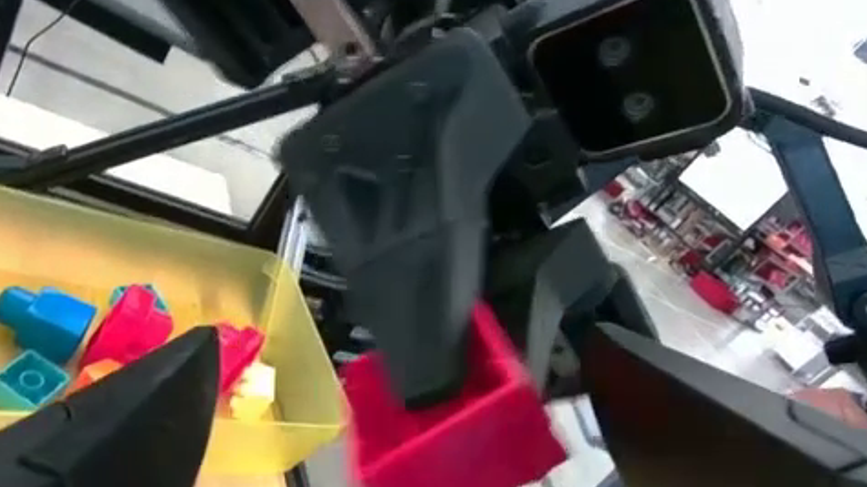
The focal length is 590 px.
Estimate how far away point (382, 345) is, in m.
0.107
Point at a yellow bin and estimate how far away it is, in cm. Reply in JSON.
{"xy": [48, 241], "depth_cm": 45.1}
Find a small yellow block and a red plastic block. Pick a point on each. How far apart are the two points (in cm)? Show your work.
Small yellow block: at (250, 400), depth ≈ 44.0 cm
Red plastic block: at (442, 458), depth ≈ 9.3 cm
Difference in the image plane ≈ 12.2 cm
Depth difference = 44.0 − 9.3 = 34.7 cm
Straight-line distance = √(difference in the image plane² + depth difference²) = √(12.2² + 34.7²) = 36.8 cm
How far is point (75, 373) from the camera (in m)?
0.392
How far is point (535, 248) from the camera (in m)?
0.156
